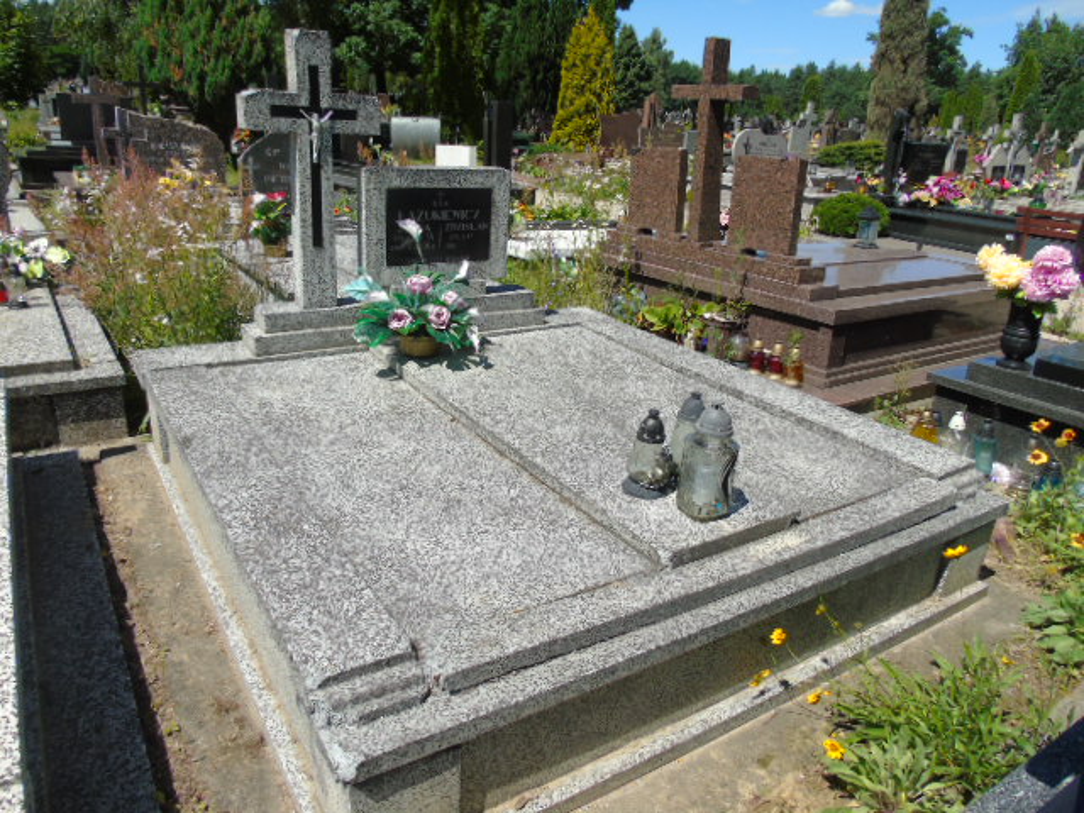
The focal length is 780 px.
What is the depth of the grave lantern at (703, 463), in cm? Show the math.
Opposite edges: (713, 404), (703, 522)
Real size ≈ 30.9 cm
Size in pixels = √((713 − 703)² + (522 − 404)²) = 118 px
Distance = focal length × real size ÷ size in pixels = 780 × 30.9 ÷ 118 = 204.3 cm
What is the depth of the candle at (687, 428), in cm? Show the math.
Opposite edges: (699, 391), (671, 454)
Real size ≈ 19.7 cm
Size in pixels = √((699 − 671)² + (454 − 391)²) = 69 px
Distance = focal length × real size ÷ size in pixels = 780 × 19.7 ÷ 69 = 222.7 cm
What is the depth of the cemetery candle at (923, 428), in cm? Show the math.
Opposite edges: (926, 408), (926, 441)
Real size ≈ 14.7 cm
Size in pixels = 441 − 408 = 33 px
Distance = focal length × real size ÷ size in pixels = 780 × 14.7 ÷ 33 = 347.5 cm
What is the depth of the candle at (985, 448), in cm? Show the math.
Opposite edges: (985, 420), (984, 476)
Real size ≈ 24.0 cm
Size in pixels = √((985 − 984)² + (476 − 420)²) = 56 px
Distance = focal length × real size ÷ size in pixels = 780 × 24.0 ÷ 56 = 334.3 cm
